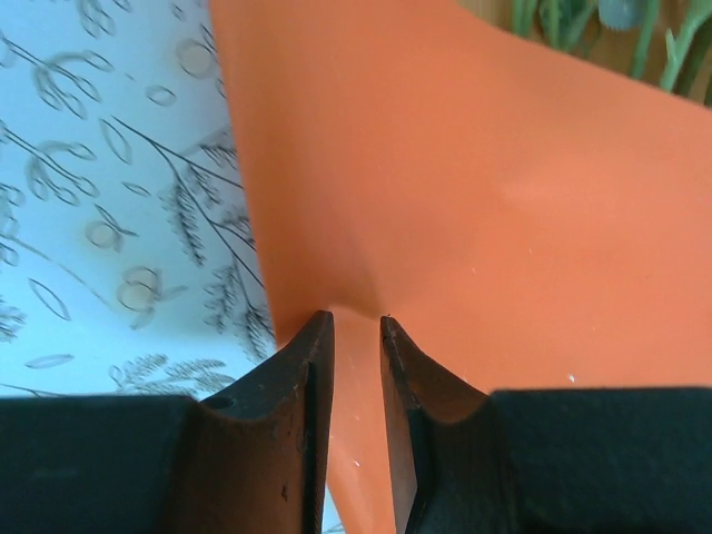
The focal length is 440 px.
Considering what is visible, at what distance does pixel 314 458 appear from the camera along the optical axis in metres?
0.11

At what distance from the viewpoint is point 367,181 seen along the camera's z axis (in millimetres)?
143

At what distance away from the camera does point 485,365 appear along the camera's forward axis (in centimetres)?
18.4

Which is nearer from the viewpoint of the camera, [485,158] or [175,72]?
[175,72]

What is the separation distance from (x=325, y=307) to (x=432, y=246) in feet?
0.14

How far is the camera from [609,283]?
0.625ft

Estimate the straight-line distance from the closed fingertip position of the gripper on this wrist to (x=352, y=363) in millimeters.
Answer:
21

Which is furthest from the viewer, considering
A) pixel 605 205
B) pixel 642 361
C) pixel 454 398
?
pixel 642 361

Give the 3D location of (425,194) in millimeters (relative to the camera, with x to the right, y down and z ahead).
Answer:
(26, -26, 151)

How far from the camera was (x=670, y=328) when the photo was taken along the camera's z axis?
0.698ft

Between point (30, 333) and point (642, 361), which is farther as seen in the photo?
point (642, 361)

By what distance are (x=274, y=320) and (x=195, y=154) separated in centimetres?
5.9

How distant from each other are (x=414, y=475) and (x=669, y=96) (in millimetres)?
179

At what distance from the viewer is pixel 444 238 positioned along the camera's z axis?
0.16 metres

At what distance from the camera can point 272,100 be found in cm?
12.7

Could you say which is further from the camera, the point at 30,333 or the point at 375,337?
the point at 375,337

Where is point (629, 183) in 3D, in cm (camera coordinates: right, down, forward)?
(11.3, -3.5, 17.6)

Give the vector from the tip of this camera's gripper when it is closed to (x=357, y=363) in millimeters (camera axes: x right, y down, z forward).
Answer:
(1, 17, 13)

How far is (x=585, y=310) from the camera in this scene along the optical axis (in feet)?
0.63

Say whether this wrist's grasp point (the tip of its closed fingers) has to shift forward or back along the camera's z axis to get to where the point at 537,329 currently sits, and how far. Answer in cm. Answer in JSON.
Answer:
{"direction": "forward", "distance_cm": 3.7}

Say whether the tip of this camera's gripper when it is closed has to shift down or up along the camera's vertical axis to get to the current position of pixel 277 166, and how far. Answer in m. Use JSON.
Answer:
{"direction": "up", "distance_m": 0.050}

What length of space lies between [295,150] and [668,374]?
0.22 m

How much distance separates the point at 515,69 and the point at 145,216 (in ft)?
0.42

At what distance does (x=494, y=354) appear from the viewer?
0.18 meters

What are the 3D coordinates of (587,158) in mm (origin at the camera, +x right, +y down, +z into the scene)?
(92, -42, 167)

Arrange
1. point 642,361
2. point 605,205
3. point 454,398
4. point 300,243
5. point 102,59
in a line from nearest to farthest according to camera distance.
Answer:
point 454,398, point 102,59, point 300,243, point 605,205, point 642,361

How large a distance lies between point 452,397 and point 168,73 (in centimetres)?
10.8
